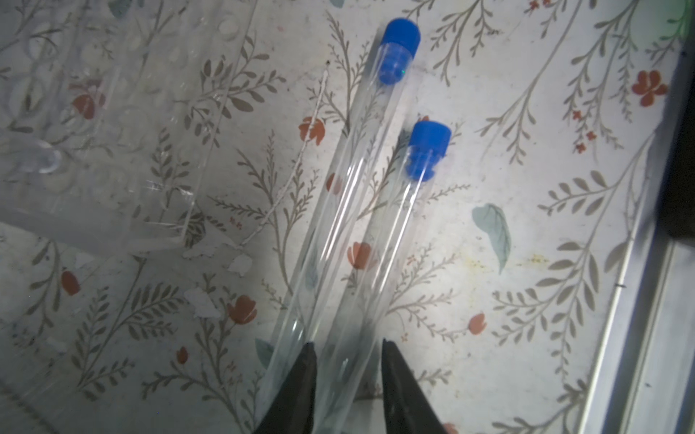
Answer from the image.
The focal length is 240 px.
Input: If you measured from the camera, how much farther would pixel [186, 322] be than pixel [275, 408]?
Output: It's 4.4 centimetres farther away.
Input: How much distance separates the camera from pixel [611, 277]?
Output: That's 10.5 centimetres.
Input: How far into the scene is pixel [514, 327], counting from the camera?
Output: 10.5 centimetres, roughly.
